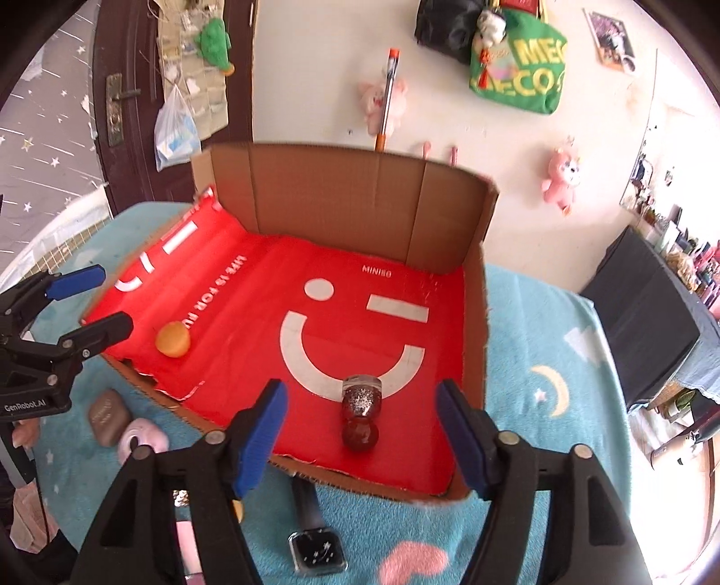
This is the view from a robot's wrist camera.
Q1. For which would a laser rangefinder at the camera measure a shorter light flight time: the smartwatch at (315, 547) or the dark red glittery bottle at (361, 414)?
A1. the smartwatch

Q2. Suppose the image is rotated 180 degrees. Which of the dark red glittery bottle at (361, 414) or the smartwatch at (315, 547) would end up nearer the top edge?
A2. the smartwatch

Q3. Subtracting the camera distance of the dark red glittery bottle at (361, 414) from that of the smartwatch at (315, 547), is the result positive or negative?
A3. negative

